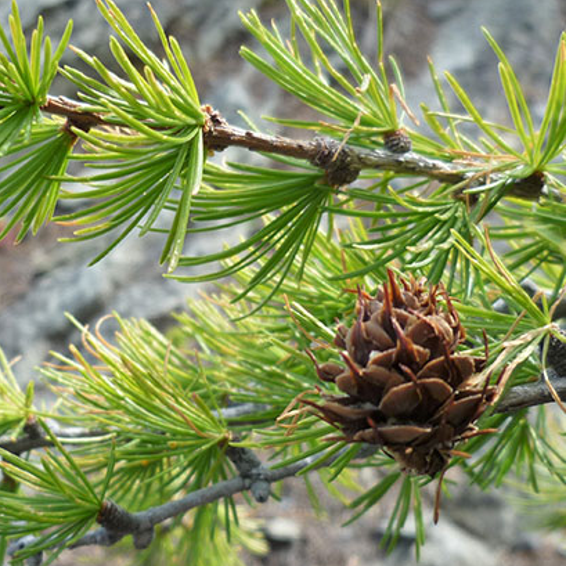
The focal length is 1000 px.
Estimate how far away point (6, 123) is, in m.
0.15
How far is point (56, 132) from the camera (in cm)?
15.9
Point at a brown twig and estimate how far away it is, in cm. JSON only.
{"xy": [307, 150], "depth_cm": 16.8}
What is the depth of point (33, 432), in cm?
21.4
